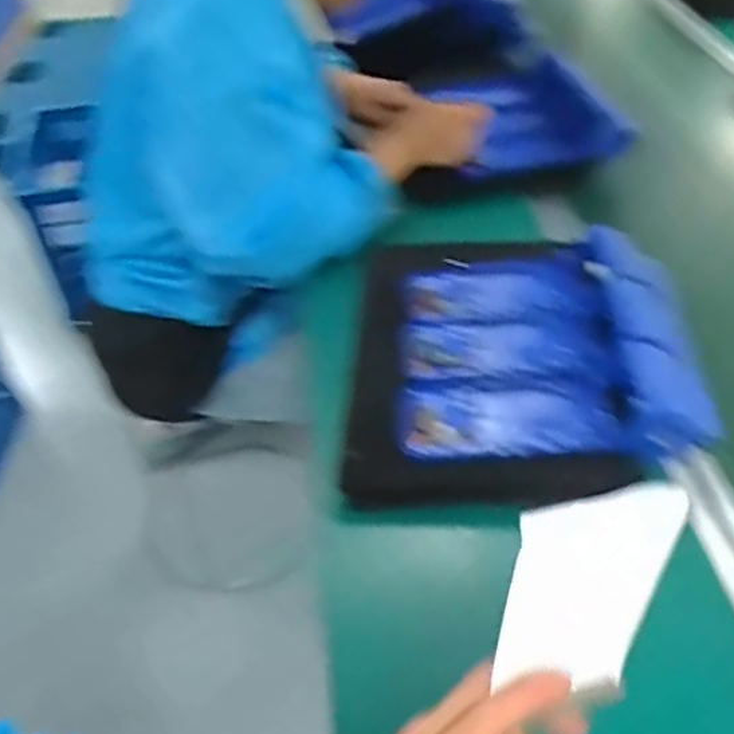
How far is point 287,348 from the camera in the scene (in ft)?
3.785

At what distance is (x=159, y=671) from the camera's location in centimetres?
106.4

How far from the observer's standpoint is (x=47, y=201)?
1.973 m

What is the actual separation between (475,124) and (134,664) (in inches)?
33.71

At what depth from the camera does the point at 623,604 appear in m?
0.344

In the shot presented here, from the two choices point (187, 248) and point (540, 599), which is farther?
point (187, 248)

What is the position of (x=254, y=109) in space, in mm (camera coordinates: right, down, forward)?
(-136, -314, 942)

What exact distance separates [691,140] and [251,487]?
150.8cm

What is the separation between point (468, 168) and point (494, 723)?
800 millimetres

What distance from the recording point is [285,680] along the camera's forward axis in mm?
1060

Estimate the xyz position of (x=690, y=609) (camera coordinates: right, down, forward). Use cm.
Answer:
(22.5, 16.9, 51.3)

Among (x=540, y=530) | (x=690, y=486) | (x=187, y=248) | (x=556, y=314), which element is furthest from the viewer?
(x=187, y=248)

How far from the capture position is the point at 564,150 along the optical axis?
1.195 meters

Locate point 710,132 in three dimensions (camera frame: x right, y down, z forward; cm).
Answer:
(92.5, -63.3, 199.4)

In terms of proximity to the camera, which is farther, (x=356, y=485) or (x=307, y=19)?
(x=307, y=19)

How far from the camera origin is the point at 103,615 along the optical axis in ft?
3.543

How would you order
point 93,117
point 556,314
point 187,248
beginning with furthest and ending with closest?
point 93,117 → point 187,248 → point 556,314

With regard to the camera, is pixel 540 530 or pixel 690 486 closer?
pixel 540 530

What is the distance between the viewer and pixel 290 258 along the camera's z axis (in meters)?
0.938

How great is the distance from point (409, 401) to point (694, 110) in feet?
5.827

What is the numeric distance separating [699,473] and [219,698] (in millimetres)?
756

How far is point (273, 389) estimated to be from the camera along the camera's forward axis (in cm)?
122.1

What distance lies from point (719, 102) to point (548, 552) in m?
2.052
